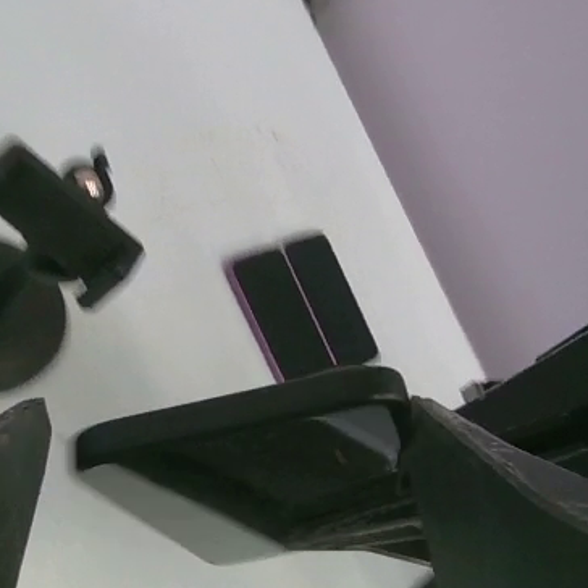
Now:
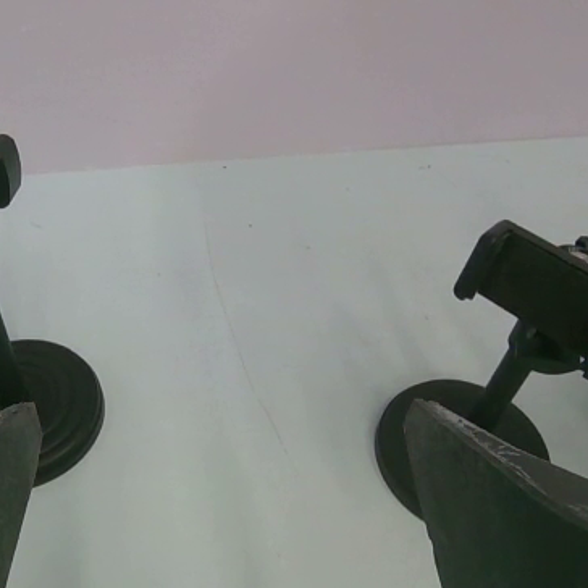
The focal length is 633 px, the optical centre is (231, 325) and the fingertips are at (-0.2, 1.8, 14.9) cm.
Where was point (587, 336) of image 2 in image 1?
[85, 263]
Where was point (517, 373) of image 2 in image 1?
[25, 279]
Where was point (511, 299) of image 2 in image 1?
[19, 221]
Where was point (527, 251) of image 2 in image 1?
[35, 184]
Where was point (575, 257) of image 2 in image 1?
[83, 189]
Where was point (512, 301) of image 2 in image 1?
[20, 223]
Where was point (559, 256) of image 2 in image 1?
[67, 192]
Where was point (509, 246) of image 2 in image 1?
[18, 176]
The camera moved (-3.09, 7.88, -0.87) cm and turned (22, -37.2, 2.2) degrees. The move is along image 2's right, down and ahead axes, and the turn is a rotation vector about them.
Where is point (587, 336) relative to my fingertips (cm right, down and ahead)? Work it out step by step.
In image 1: (85, 263)
Lens distortion: small
Corrected for the turn = (85, 263) rotated by (-22, 37.2, -2.2) degrees = (527, 523)
Parallax in y = 523 - 336 = 187 px
Pixels from centre = 523 - 325 = 198 px
Depth = (focal length * move down - pixels from centre * move ahead) / parallax = (633 * 7.88 - 198 * (-0.87)) / 187 = (4988.04 - (-172.26)) / 187 = 5160.3 / 187 = 27.6 cm
Right of the camera = (x - centre x) * depth / focal length = (587 - 231) * 27.6 / 633 = 15.5 cm
Down from the camera = (y - centre y) * depth / focal length = (336 - 325) * 27.6 / 633 = 0.5 cm
Offset = (right, down, depth) - fingertips = (15.5, 0.5, 27.6) - (-0.2, 1.8, 14.9) = (15.7, -1.3, 12.7) cm
If I closed now, would that point be between the fingertips? no
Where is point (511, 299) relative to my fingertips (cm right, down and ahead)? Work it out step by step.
In image 1: (19, 221)
Lens distortion: small
Corrected for the turn = (19, 221) rotated by (-22, 37.2, -2.2) degrees = (452, 477)
Parallax in y = 477 - 299 = 178 px
Pixels from centre = 477 - 325 = 152 px
Depth = (focal length * move down - pixels from centre * move ahead) / parallax = (633 * 7.88 - 152 * (-0.87)) / 178 = (4988.04 - (-132.24)) / 178 = 5120.28 / 178 = 28.8 cm
Right of the camera = (x - centre x) * depth / focal length = (511 - 231) * 28.8 / 633 = 12.7 cm
Down from the camera = (y - centre y) * depth / focal length = (299 - 325) * 28.8 / 633 = -1.2 cm
Offset = (right, down, depth) - fingertips = (12.7, -1.2, 28.8) - (-0.2, 1.8, 14.9) = (12.9, -3.0, 13.9) cm
If I closed now, would that point be between the fingertips? no
